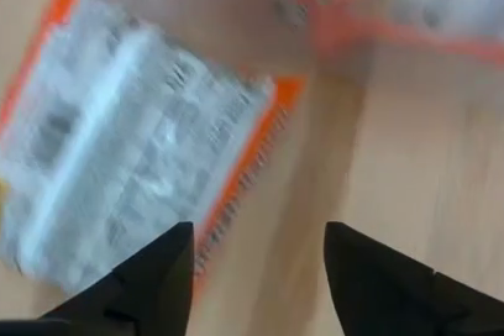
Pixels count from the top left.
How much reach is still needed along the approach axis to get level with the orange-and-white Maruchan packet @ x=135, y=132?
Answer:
5.9 cm
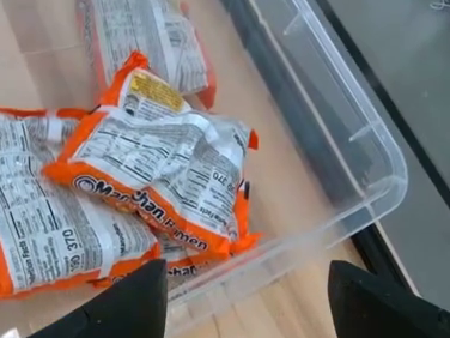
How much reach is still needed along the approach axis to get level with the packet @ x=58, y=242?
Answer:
10.0 cm
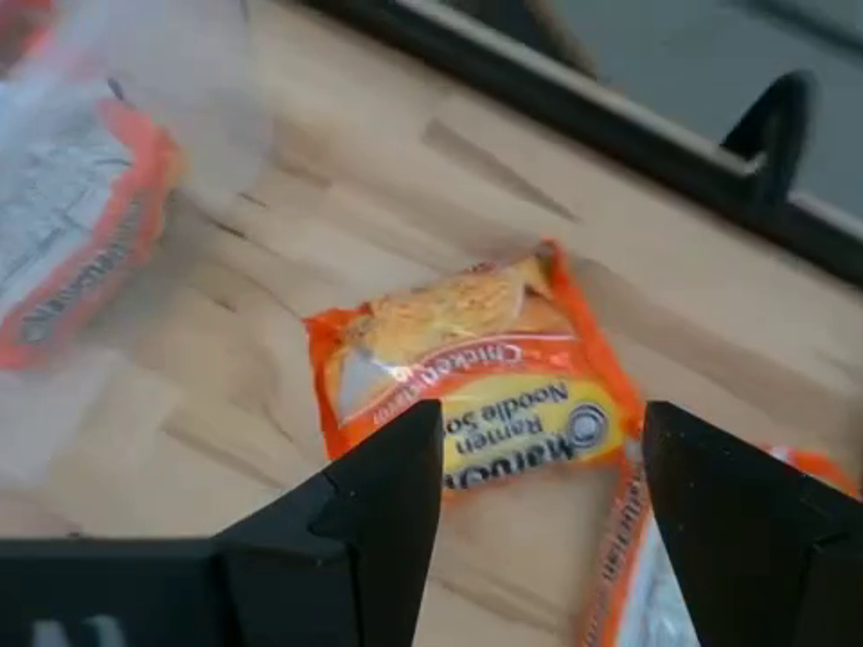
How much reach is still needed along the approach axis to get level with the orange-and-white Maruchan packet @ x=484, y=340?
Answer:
14.4 cm
